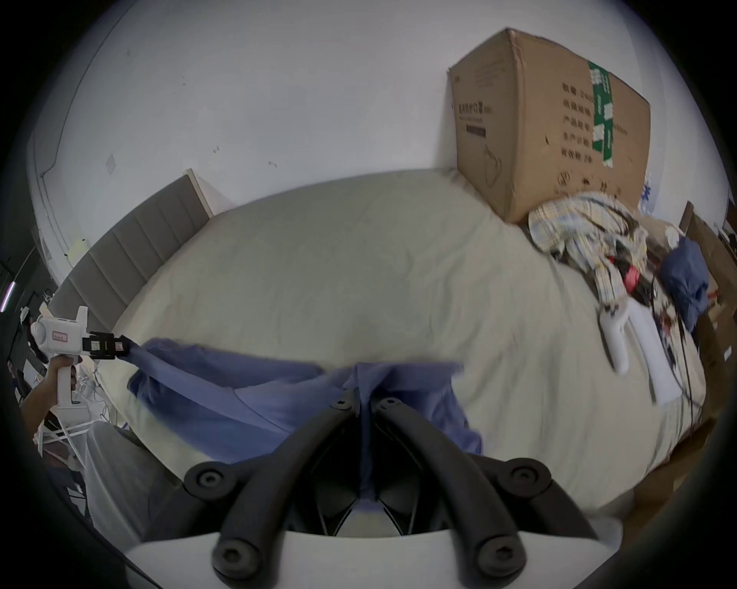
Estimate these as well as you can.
[request] Check which of the spot at column 430, row 249 and the spot at column 333, row 319 is farther from the camera.
[reply] the spot at column 430, row 249
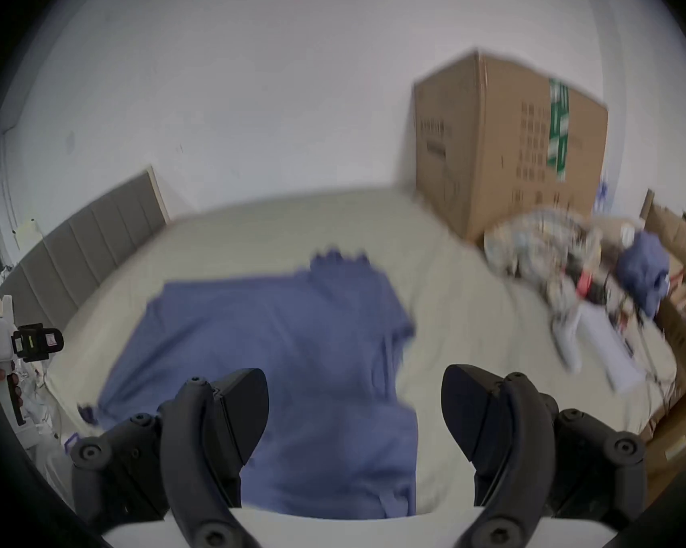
[request] Check which of the spot at column 488, row 333 and the spot at column 263, row 316 is farther from the camera.
[reply] the spot at column 263, row 316
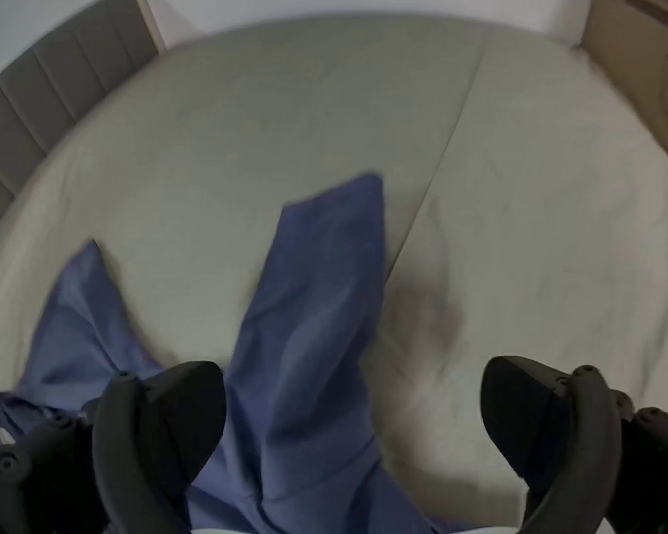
[request] Check which of the spot at column 257, row 376 and the spot at column 546, row 49 is farther from the camera.
[reply] the spot at column 546, row 49
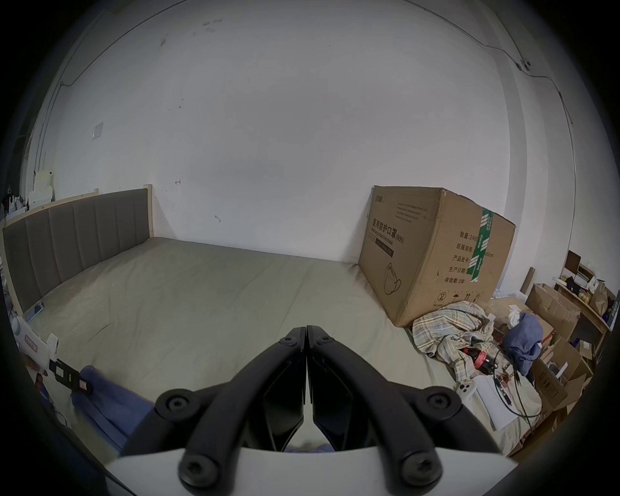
[request] Check which of the spot at column 240, row 344 and the spot at column 257, row 247 is farther from the camera.
[reply] the spot at column 257, row 247
